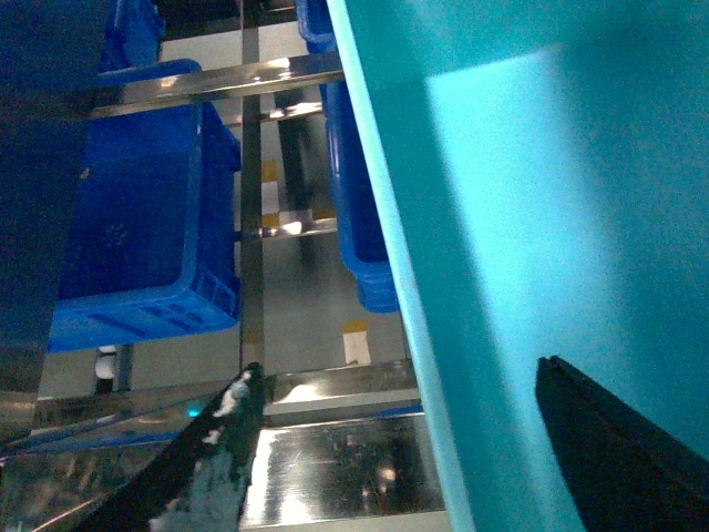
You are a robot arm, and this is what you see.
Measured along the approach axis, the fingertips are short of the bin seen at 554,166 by 12 centimeters.
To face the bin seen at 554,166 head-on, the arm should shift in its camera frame up.
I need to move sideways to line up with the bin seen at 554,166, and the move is 8 centimeters right.
